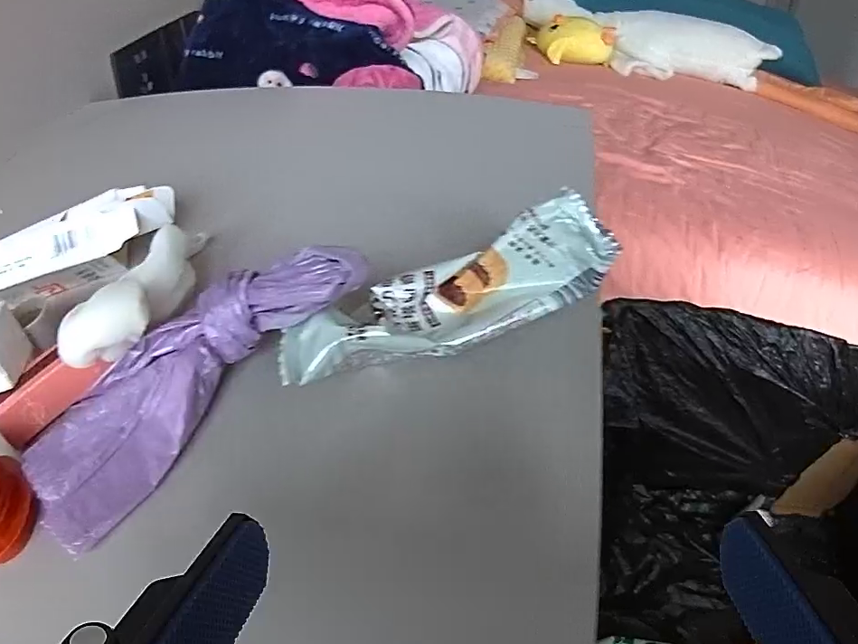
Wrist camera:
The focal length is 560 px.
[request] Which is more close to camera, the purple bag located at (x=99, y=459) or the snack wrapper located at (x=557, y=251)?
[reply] The purple bag is nearer the lens.
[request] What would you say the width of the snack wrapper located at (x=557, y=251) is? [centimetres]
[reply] That'd be about 3.5 cm.
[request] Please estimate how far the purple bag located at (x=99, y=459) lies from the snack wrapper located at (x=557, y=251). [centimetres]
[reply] The distance is about 18.9 cm.
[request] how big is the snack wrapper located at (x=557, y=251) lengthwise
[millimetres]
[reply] Around 125 mm long.
